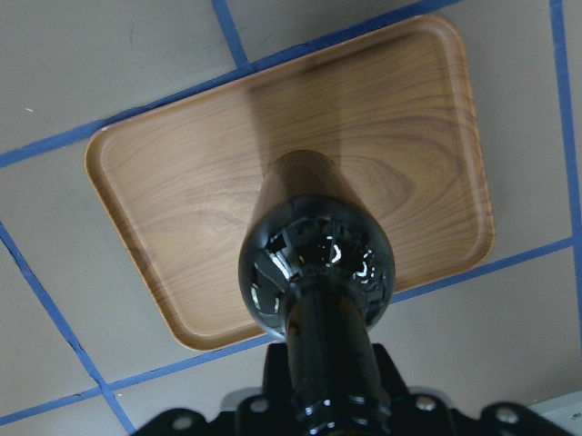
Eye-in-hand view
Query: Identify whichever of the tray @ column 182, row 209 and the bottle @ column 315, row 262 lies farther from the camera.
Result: The tray
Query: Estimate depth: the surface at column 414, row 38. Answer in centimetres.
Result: Approx. 31.9 centimetres
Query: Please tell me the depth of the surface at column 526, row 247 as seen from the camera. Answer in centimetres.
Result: Approx. 39.4 centimetres
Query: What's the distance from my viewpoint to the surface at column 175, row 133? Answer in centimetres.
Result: Approx. 33.4 centimetres
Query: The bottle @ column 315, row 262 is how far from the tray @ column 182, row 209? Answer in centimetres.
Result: Approx. 21.2 centimetres
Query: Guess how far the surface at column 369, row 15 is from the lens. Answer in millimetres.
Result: Approx. 311 millimetres
